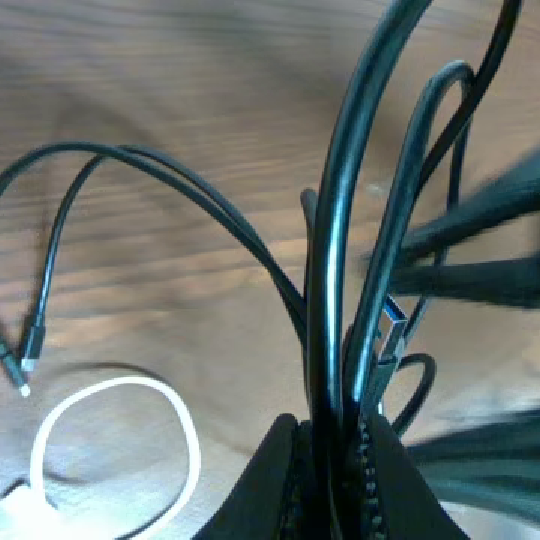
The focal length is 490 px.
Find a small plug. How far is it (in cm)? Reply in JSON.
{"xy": [35, 330], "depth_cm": 27.1}
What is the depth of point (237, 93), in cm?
38.3
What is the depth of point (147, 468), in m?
0.295
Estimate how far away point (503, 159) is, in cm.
58.9
